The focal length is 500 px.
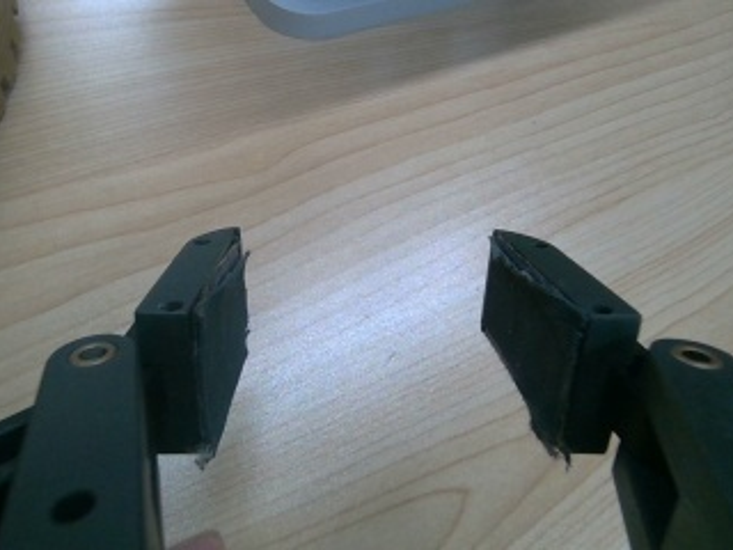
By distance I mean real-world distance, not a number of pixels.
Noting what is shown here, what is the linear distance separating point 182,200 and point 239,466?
0.088 m

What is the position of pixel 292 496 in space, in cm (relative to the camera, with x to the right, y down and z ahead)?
(-1.9, 5.7, 12.7)

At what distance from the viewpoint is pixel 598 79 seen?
0.248 m

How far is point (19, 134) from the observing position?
0.162 meters

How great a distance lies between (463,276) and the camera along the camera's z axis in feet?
0.566

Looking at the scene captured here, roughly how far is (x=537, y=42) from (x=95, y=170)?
215 millimetres

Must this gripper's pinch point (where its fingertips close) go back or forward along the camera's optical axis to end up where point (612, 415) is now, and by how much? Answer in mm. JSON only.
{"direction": "back", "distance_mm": 30}

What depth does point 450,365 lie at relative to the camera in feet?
0.508

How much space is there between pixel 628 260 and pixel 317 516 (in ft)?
0.477

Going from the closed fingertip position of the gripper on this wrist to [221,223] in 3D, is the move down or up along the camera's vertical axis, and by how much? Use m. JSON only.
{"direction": "up", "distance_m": 0.019}

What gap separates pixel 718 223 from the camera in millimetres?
213

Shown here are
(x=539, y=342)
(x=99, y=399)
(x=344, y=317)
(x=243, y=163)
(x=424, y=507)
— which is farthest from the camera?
(x=243, y=163)

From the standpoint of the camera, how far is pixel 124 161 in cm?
16.6

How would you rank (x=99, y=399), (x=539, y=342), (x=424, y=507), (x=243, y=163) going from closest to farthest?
(x=99, y=399) → (x=539, y=342) → (x=424, y=507) → (x=243, y=163)

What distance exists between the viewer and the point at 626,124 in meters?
0.234

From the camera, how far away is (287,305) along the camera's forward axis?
0.501ft

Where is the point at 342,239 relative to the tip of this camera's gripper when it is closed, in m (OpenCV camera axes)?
(-0.011, -0.014, 0.057)

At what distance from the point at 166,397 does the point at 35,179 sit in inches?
4.71

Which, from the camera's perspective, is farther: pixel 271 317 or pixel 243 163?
pixel 243 163

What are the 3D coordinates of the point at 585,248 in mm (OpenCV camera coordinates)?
(81, -10, 190)

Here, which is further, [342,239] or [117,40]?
[117,40]

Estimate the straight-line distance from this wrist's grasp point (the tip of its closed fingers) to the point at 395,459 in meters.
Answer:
0.055

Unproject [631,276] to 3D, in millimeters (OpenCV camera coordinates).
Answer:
(97, 0, 188)

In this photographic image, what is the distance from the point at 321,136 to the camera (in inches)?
7.51

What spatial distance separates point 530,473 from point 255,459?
7.7cm

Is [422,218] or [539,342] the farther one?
[422,218]
